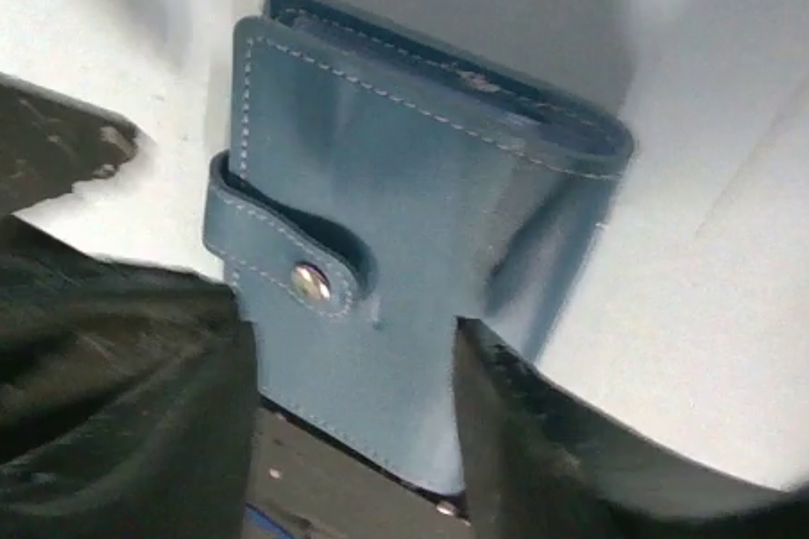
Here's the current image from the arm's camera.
will need to grip the card holder, how wide is it
A. 23.0 centimetres
B. 7.9 centimetres
C. 4.6 centimetres
D. 13.5 centimetres
=> B
the card holder or the silver snap at (310, 287) nearer to camera
A. the silver snap
B. the card holder
=> B
How far do you reckon the card holder at (416, 172) is from the silver snap at (310, 287)?
A. 2.8 centimetres
B. 4.0 centimetres
=> B
